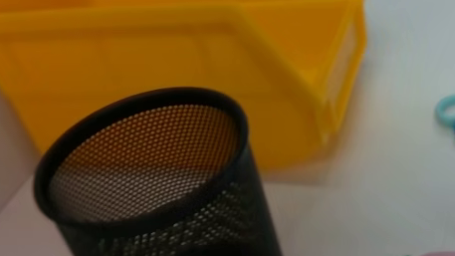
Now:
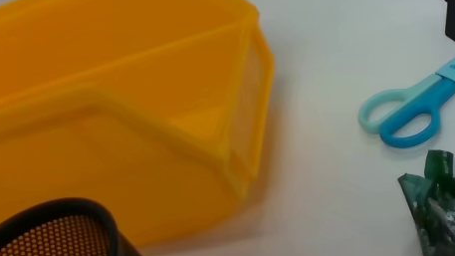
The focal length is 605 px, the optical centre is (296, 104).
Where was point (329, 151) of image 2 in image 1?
[401, 132]
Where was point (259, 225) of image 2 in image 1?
[325, 178]
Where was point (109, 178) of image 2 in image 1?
hidden
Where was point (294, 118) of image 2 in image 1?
[371, 97]
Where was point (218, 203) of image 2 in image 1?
[298, 146]
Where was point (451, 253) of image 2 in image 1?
out of view
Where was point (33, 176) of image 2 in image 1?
[146, 77]
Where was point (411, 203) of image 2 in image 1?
out of view
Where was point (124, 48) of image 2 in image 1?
out of view
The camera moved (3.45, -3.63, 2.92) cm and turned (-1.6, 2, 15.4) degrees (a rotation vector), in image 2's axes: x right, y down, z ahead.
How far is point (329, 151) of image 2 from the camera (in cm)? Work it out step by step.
Match in image 1: (401, 132)
Lens distortion: small
With the camera's turn undone = (401, 132) rotated by (1.6, -2, -15.4) degrees = (381, 89)
Shift in y = 89 - 151 = -62 px
Pixels from centre = 89 - 104 = -15 px
Depth = (focal length * move down - pixels from centre * move ahead) / shift = (605 * (-3.63) - (-15) * 2.92) / (-62) = (-2196.15 - (-43.8)) / (-62) = -2152.35 / (-62) = 34.7 cm
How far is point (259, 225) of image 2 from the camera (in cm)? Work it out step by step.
Match in image 1: (325, 178)
Lens distortion: small
With the camera's turn undone = (325, 178) rotated by (1.6, -2, -15.4) degrees = (320, 154)
Shift in y = 154 - 225 = -71 px
Pixels from centre = 154 - 104 = 50 px
Depth = (focal length * move down - pixels from centre * move ahead) / shift = (605 * (-3.63) - 50 * 2.92) / (-71) = (-2196.15 - 146) / (-71) = -2342.15 / (-71) = 33.0 cm
